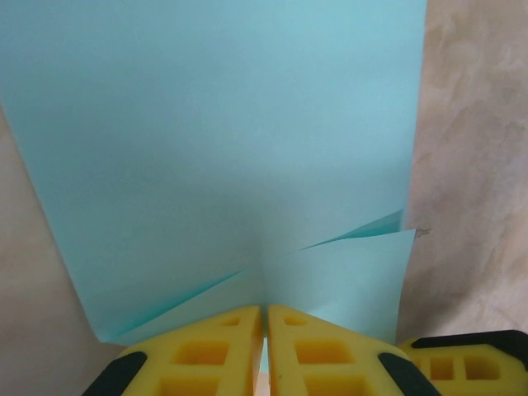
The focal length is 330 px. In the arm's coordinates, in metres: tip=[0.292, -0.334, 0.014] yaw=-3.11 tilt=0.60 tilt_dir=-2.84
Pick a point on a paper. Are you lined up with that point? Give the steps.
Paper: at (214, 148)
Where the gripper would land if lowered vertically: (261, 319)
Offset right in the picture ≈ -0.012 m
Offset up in the picture ≈ 0.050 m
Picture right, in the arm's axes = (cos(yaw), sin(yaw)) = (cos(-3.11), sin(-3.11)) = (-1.000, -0.032)
Picture up, in the arm's axes = (-sin(yaw), cos(yaw)) = (0.032, -1.000)
Move = offset right * picture right + offset up * picture up = -0.012 * (-1.000, -0.032) + 0.050 * (0.032, -1.000) = (0.014, -0.050) m
New position = tip + move = (0.292, -0.334) + (0.014, -0.050) = (0.306, -0.384) m
Length of the move = sqrt(0.014^2 + (-0.050)^2) = 0.052 m
Lined up (within 0.02 m)? 0.052 >= 0.02, so no
